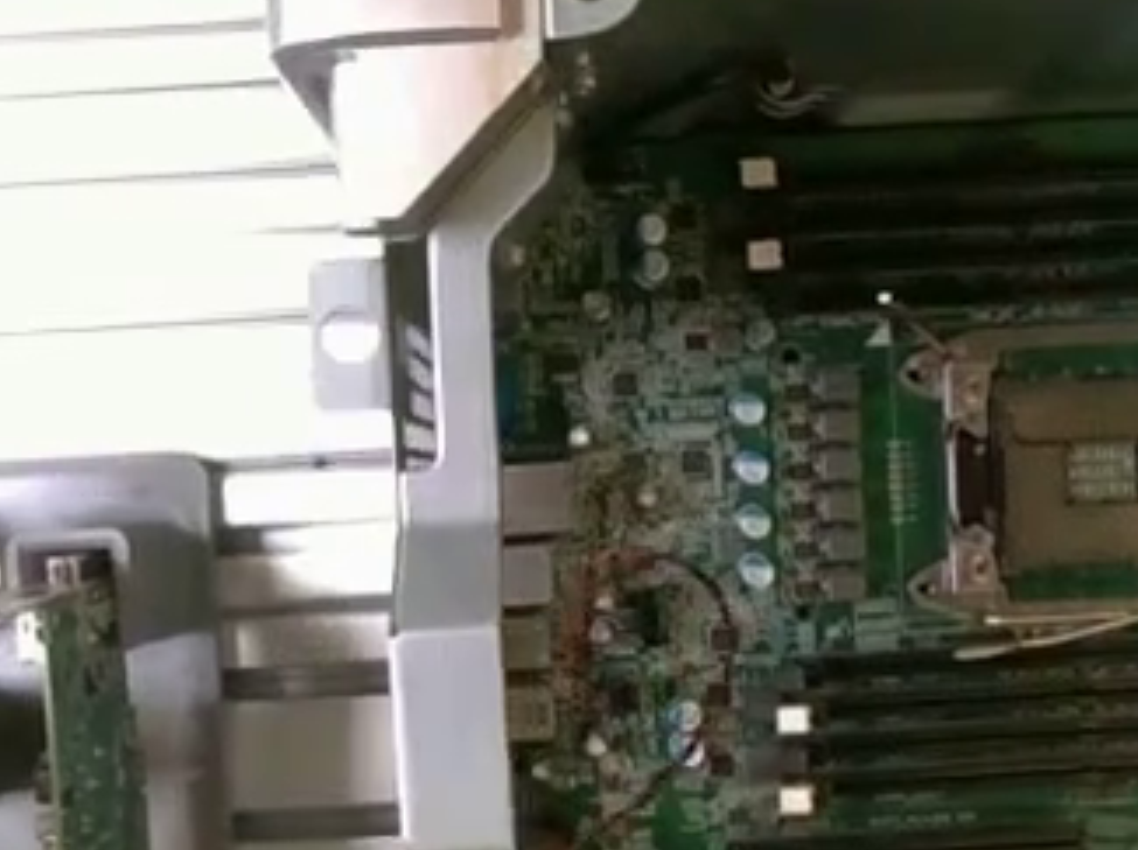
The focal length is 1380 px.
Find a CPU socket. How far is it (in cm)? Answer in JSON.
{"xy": [1104, 466], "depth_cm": 35.6}
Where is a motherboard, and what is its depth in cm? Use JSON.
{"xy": [1097, 606], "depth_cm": 35.7}
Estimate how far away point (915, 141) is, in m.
0.355
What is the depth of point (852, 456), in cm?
35.1
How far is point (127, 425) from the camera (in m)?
0.379
